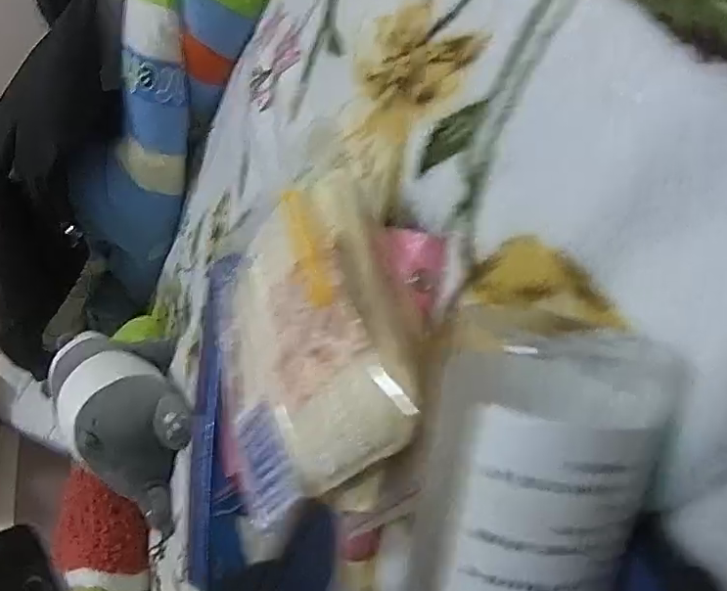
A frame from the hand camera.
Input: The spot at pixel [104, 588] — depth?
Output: The depth is 51.1 centimetres.
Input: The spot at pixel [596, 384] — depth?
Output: The depth is 8.7 centimetres.
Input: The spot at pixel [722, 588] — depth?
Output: The depth is 7.1 centimetres.
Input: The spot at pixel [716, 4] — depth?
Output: The depth is 9.1 centimetres.
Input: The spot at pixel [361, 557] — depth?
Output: The depth is 17.8 centimetres.
